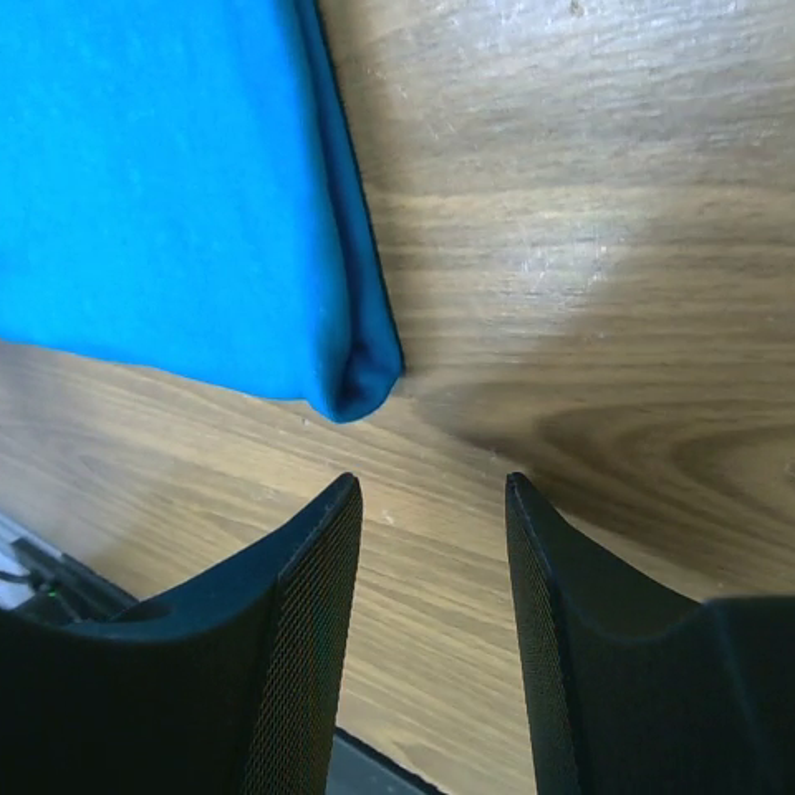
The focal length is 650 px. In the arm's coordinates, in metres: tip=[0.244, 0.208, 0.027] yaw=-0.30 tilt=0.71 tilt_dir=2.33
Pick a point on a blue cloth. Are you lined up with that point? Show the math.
Blue cloth: pixel (144, 197)
Going straight down, the gripper lands at: (468, 455)
Error right in the image ≈ -0.088 m
Error up in the image ≈ 0.053 m
Image right, in the arm's axes = (cos(yaw), sin(yaw)) = (cos(-0.30), sin(-0.30)) = (0.955, -0.296)
Image up, in the arm's axes = (-sin(yaw), cos(yaw)) = (0.296, 0.955)
Move = error right × image right + error up × image up = -0.088 × (0.955, -0.296) + 0.053 × (0.296, 0.955) = (-0.068, 0.077) m
New position = tip + move = (0.244, 0.208) + (-0.068, 0.077) = (0.176, 0.285) m
Length of the move = √((-0.068)² + 0.077²) = 0.103 m
Lined up (within 0.02 m)? 0.103 ≥ 0.02, so no
